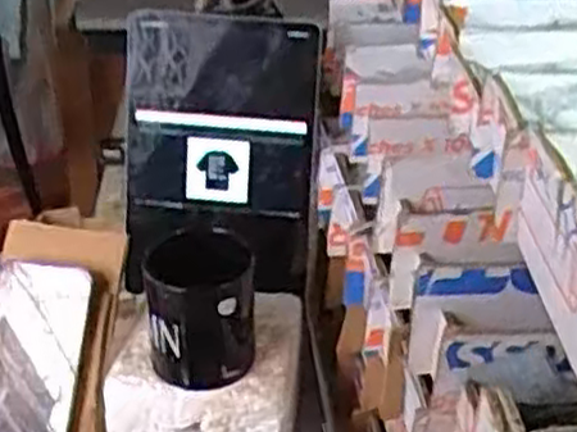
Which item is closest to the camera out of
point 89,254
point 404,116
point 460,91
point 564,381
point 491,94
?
point 564,381

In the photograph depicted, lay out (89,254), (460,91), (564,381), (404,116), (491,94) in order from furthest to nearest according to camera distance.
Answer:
1. (89,254)
2. (404,116)
3. (460,91)
4. (491,94)
5. (564,381)

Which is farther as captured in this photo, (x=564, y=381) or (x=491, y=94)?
(x=491, y=94)

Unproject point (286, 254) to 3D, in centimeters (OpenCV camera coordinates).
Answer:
(-0.2, 3.4, 82.7)

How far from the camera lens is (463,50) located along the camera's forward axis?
1.853 feet

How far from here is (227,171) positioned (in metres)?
0.840

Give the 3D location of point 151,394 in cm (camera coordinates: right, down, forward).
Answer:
(-10.7, 13.9, 74.0)

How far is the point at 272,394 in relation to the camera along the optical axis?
729mm

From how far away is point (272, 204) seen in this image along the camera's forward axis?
0.838 metres

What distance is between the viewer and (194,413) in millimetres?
743

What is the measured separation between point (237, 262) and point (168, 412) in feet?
0.456

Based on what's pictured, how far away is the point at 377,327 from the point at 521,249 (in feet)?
0.571

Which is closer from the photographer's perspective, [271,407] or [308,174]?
[271,407]

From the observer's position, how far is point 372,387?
2.490 feet

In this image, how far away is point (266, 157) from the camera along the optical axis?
825 millimetres

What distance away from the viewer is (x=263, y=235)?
2.754ft

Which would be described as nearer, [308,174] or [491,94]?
[491,94]

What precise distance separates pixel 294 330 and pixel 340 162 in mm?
149

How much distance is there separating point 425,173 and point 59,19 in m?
1.628

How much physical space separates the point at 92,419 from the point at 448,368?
1.299 feet

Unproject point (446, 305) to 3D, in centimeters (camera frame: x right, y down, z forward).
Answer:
(8.7, 4.9, 51.4)

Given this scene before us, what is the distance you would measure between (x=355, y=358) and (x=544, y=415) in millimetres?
384

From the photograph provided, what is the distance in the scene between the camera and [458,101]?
0.605m
